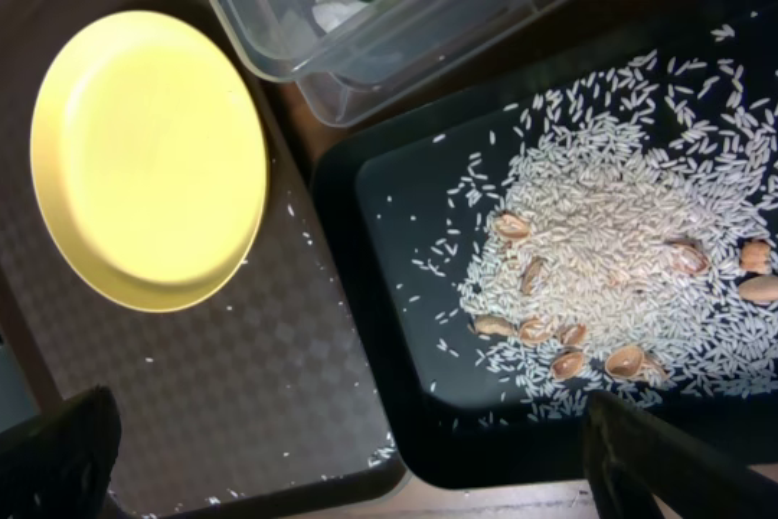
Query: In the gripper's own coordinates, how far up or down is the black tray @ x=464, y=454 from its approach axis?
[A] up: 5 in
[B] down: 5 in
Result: [B]
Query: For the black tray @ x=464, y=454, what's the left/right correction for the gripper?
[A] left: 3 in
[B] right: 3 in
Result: [B]
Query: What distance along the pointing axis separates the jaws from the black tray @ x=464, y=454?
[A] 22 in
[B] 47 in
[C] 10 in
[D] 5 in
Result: [D]
